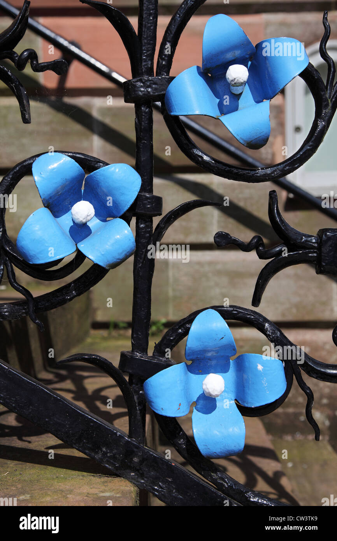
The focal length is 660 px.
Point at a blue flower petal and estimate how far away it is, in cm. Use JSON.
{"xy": [199, 94], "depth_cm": 56.9}
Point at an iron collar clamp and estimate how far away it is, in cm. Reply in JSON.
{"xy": [142, 367], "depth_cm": 61.0}
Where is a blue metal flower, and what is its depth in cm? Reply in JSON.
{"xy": [215, 386], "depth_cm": 58.1}
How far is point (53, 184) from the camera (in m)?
0.586
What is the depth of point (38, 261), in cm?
58.4
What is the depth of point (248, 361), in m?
0.598
